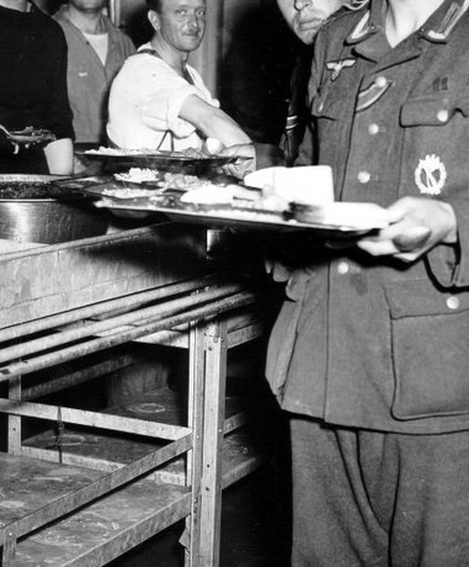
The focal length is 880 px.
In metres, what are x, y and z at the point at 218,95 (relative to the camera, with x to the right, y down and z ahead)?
(-0.14, -1.61, 7.48)

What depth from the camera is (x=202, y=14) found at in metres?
3.96

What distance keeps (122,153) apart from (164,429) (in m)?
0.89

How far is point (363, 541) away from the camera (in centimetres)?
213

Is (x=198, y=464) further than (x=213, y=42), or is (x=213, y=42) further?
(x=213, y=42)

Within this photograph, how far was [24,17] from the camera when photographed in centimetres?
407

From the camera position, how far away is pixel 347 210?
1539mm

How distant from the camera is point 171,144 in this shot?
3721 mm

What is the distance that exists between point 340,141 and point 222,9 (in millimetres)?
6009

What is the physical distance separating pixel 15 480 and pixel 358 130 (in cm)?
150

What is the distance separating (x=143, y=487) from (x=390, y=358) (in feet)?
4.23

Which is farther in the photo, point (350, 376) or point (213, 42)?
point (213, 42)

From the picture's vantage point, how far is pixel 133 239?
8.43ft

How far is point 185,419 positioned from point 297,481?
50.1 inches

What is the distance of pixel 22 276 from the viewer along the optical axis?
2.19m

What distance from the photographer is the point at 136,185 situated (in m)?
2.39

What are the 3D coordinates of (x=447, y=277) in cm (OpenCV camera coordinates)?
(42, -1, 175)

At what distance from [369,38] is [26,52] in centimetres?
248

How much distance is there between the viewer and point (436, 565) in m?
1.93

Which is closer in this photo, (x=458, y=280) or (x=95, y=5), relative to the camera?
(x=458, y=280)

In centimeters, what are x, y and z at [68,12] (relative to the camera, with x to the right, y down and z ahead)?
(-102, -165, 533)

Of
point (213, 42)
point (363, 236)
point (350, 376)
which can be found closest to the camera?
point (363, 236)

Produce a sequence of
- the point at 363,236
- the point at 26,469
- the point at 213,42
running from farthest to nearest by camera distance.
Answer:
the point at 213,42 → the point at 26,469 → the point at 363,236
